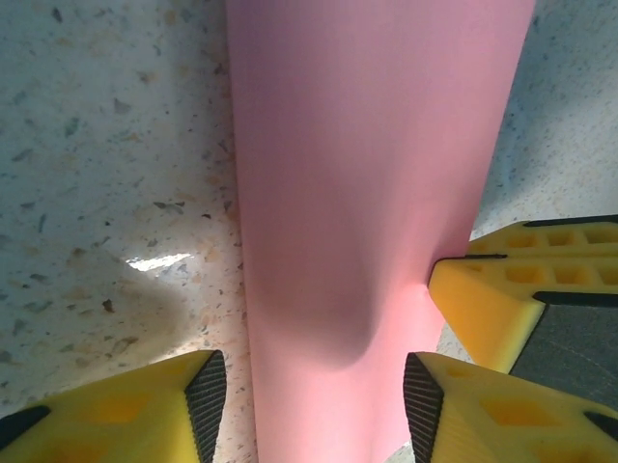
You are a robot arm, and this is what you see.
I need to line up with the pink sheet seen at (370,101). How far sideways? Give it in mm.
11 mm to the right to line up with the pink sheet seen at (370,101).
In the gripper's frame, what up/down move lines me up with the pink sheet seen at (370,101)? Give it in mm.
The up/down move of the end effector in its own frame that lines it up with the pink sheet seen at (370,101) is 61 mm up.
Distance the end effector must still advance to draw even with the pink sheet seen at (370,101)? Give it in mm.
14 mm more.
